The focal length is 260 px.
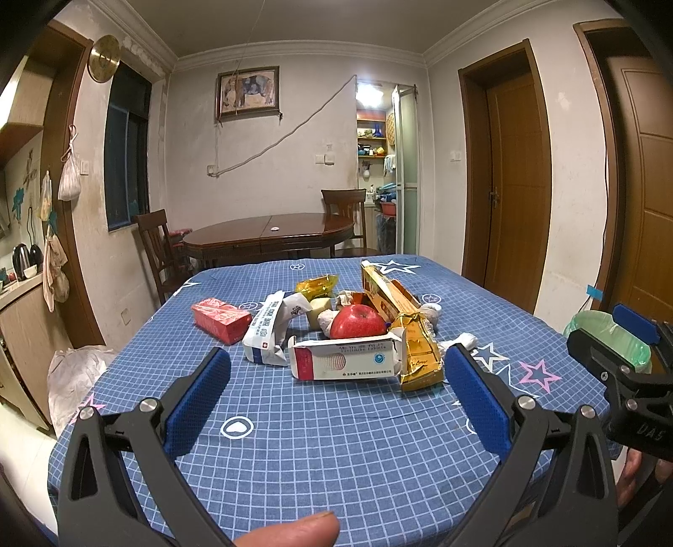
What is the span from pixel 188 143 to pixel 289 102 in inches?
41.59

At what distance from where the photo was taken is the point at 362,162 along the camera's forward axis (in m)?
3.77

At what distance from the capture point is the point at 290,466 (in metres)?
0.18

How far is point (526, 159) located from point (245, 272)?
214.9 centimetres

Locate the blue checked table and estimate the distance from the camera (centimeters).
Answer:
[295,442], 21.2 centimeters

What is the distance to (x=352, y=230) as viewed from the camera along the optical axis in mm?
1568

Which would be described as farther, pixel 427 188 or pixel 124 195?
pixel 427 188

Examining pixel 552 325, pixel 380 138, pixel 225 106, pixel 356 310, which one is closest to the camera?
pixel 356 310

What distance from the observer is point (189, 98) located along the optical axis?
5.764ft

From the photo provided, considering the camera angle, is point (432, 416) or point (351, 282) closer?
point (432, 416)

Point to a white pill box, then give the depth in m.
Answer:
(347,358), 0.283 m

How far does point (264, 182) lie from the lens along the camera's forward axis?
2228mm

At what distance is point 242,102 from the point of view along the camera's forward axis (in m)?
1.90

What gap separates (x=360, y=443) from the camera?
20.9cm

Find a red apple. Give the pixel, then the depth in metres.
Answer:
[358,322], 0.323 metres

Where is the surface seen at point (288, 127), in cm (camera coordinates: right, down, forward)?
(-48.2, -143.9, 210.2)

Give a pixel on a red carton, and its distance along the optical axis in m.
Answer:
(221, 320), 0.386 m

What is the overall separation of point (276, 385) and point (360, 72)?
289.1 cm

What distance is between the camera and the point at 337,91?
2.06 m

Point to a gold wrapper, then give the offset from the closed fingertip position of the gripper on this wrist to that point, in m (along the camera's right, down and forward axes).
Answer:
(421, 358), offset (0.091, 0.052, 0.141)

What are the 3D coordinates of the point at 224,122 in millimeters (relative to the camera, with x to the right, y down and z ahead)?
(-1095, -1498, 1945)

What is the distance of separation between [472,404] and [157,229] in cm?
229.7
